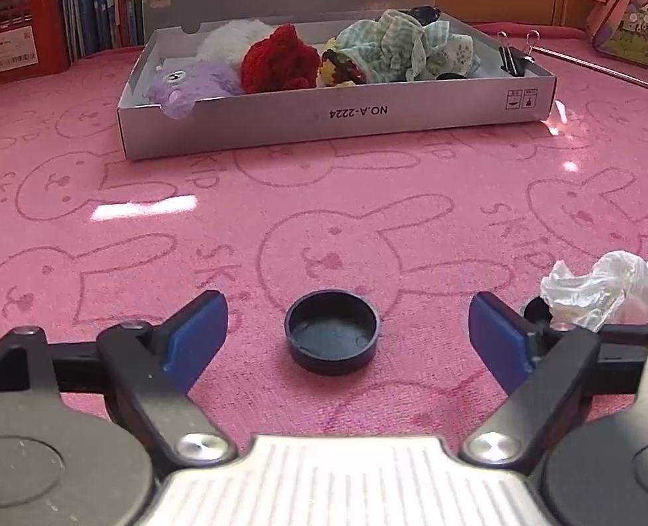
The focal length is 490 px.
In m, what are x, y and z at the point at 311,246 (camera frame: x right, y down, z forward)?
(-0.006, -0.007, 0.225)

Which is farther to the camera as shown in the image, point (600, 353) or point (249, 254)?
point (249, 254)

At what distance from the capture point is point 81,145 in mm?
307

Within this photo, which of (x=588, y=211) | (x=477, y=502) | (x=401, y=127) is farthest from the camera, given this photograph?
(x=401, y=127)

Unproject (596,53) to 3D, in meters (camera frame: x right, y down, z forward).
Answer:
(0.327, -0.242, 0.488)

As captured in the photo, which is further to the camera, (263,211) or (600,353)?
(263,211)

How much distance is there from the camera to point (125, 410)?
81mm

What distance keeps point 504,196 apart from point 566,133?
117 millimetres

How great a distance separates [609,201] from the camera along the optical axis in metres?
0.252

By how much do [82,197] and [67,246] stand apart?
0.044 m

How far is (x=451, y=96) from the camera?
299 mm

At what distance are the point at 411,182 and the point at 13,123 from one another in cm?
32.7

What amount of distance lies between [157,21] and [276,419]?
43.1 centimetres

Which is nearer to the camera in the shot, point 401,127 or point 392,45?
point 401,127

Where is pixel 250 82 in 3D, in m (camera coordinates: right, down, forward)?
(-0.047, -0.111, 0.291)

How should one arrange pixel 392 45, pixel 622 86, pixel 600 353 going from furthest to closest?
pixel 622 86
pixel 392 45
pixel 600 353

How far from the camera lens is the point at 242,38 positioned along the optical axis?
0.361m

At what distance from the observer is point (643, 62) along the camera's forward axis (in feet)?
1.505

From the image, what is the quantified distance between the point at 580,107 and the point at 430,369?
1.004 ft

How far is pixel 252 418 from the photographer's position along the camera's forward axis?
6.22 inches

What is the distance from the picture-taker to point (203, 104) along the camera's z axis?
0.270 meters

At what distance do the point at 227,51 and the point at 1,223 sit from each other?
213mm

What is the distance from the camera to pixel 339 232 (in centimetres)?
23.3
